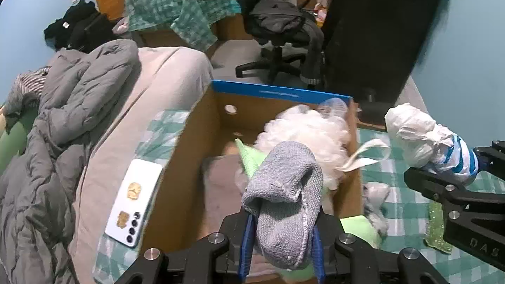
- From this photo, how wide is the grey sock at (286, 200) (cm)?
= 3.8
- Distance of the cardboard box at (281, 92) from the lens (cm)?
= 31.7
